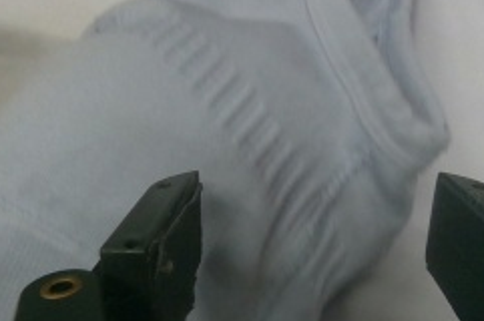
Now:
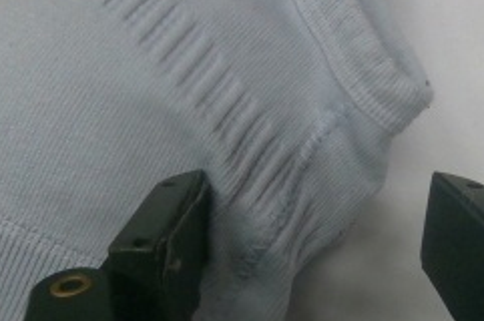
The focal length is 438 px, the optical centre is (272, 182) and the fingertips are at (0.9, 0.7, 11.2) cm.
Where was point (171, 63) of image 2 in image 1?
[219, 108]
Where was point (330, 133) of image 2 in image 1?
[356, 173]
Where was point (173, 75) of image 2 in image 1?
[220, 118]
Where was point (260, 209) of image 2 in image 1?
[290, 239]
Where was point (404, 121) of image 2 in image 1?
[424, 162]
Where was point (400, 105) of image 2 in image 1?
[419, 148]
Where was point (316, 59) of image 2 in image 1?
[345, 106]
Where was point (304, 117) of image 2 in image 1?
[333, 158]
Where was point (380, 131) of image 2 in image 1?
[401, 171]
